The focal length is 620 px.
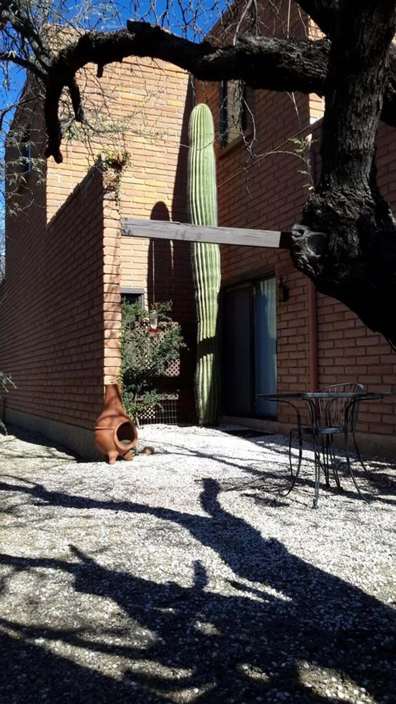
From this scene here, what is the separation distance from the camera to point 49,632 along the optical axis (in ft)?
8.32

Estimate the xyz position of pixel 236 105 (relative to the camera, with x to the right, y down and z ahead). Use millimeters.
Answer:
(532, -3385, 8492)

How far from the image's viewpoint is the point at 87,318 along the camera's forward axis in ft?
24.2

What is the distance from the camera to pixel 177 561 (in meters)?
3.33

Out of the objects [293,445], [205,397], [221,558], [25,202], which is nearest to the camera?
[221,558]

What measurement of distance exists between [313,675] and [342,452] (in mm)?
4587

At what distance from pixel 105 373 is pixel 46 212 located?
486 centimetres

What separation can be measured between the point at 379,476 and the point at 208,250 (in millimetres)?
5131

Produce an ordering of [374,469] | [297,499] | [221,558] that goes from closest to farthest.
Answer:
[221,558]
[297,499]
[374,469]

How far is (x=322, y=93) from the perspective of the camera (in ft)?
8.90

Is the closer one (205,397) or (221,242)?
(221,242)

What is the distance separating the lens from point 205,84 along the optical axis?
35.9ft

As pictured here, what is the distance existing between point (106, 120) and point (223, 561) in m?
7.49

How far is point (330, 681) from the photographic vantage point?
2.11m

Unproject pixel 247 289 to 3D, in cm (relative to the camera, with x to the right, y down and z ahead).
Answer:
(77, -97, 962)

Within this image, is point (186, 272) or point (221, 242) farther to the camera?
point (186, 272)

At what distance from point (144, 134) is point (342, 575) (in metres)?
8.26

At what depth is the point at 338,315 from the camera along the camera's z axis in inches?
276

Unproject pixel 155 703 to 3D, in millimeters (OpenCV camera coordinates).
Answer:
(-139, 1141, 2004)

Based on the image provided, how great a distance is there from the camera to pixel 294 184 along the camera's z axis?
8.05 meters

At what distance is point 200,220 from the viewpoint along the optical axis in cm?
943

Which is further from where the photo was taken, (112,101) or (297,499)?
(112,101)

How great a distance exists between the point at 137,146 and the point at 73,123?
14.0 ft
